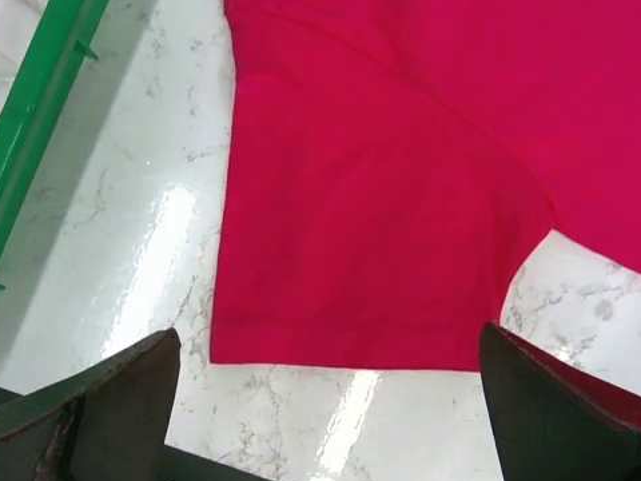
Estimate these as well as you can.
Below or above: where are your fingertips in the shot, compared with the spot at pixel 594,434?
above
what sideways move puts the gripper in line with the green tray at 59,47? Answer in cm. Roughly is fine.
11 cm left
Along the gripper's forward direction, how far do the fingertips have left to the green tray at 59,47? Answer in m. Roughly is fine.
0.13 m
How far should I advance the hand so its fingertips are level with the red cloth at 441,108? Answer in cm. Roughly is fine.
18 cm
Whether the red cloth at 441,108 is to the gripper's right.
yes
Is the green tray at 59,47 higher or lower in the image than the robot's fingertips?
higher
